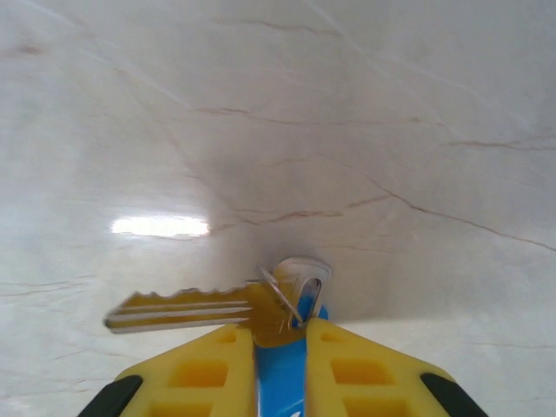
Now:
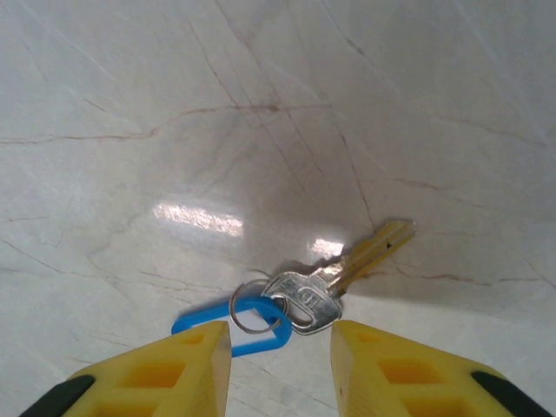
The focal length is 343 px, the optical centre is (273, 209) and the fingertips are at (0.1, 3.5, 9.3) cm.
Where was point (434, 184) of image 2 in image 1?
[240, 108]
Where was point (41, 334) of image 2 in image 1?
out of view
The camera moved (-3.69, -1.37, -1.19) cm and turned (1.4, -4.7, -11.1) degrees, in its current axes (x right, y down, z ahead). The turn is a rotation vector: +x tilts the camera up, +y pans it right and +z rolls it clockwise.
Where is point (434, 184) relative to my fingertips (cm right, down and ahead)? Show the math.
Match in image 1: (240, 108)
Lens distortion: small
Corrected for the turn = (240, 108) rotated by (-1.4, 4.7, 11.1) degrees = (287, 116)
Shift in x = 287 − 434 = -147 px
Pixels from centre = 287 − 273 = 14 px
Depth = (focal length × move right − pixels from centre × move ahead) / shift = (343 × (-3.69) − 14 × (-1.19)) / (-147) = (-1265.67 − (-16.66)) / (-147) = -1249.01 / (-147) = 8.5 cm
Right of the camera = (x − centre x) × depth / focal length = (434 − 273) × 8.5 / 343 = 4.0 cm
Down from the camera = (y − centre y) × depth / focal length = (184 − 209) × 8.5 / 343 = -0.6 cm
From the fingertips = (right, down, depth) − fingertips = (4.0, -0.6, 8.5) − (0.1, 3.5, 9.3) = (3.9, -4.1, -0.8) cm
If I closed now, would that point be between the fingertips? no
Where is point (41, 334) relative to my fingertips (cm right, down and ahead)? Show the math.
Match in image 1: out of view, so can't triangulate
Depth ≈ 15.0 cm
Right of the camera ≈ -10.3 cm
Down from the camera ≈ 5.5 cm
From the fingertips = (right, down, depth) − fingertips = (-10.3, 5.5, 15.0) − (0.1, 3.5, 9.3) = (-10.4, 2.0, 5.7) cm
If I closed now, would that point be between the fingertips? no
